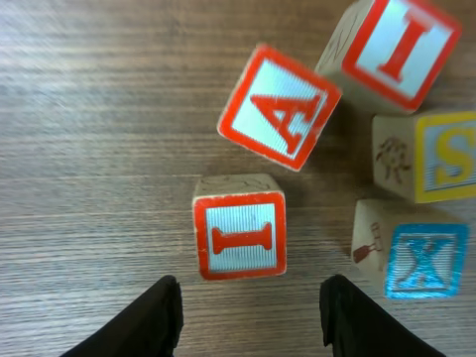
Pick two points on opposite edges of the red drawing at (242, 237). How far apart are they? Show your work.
Physical size ≈ 1.9 cm
Edges: (212, 241), (271, 235)
Size in the image = sqrt((271 - 212)^2 + (241 - 235)^2) = 59 px
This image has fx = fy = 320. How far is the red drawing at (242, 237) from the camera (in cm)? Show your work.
Depth = focal length * physical size / size in the image = 320 * 1.9 / 59 = 10.3 cm
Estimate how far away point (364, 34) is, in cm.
9.5
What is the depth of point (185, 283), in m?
0.139
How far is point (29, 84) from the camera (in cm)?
11.6
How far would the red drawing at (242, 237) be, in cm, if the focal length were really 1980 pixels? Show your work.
Depth = focal length * physical size / size in the image = 1980 * 1.9 / 59 = 63.8 cm
